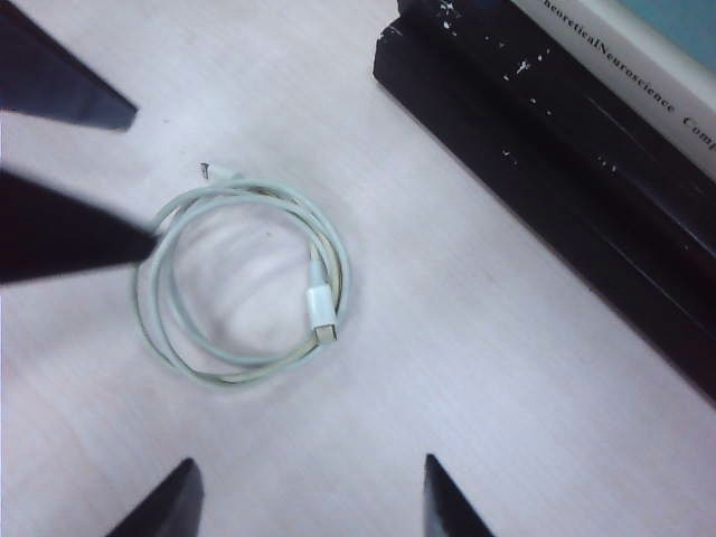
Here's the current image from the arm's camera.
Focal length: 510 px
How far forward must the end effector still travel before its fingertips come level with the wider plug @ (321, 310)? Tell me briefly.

10.7cm forward.

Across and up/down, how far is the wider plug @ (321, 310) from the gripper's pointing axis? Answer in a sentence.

The gripper should go 1.1cm to the left and 4.4cm down.

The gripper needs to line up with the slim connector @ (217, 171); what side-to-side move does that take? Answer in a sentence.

My estimate is 6.0cm to the left.

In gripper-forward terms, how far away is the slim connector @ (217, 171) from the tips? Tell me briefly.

Around 15.4cm forward.

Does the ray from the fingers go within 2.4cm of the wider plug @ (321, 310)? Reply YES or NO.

NO

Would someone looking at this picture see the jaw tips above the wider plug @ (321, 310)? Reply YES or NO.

NO.

